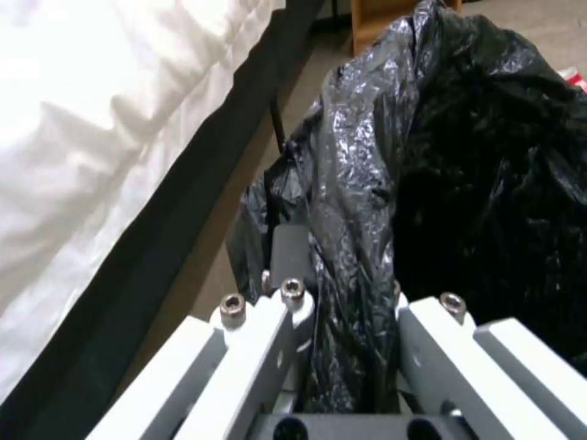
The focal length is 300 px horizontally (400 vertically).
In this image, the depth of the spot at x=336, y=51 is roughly 136 centimeters.
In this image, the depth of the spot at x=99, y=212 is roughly 25 centimeters.
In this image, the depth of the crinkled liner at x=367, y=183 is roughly 10 centimeters.
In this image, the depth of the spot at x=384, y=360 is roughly 9 centimeters.
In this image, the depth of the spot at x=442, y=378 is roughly 7 centimeters.
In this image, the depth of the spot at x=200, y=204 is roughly 45 centimeters.
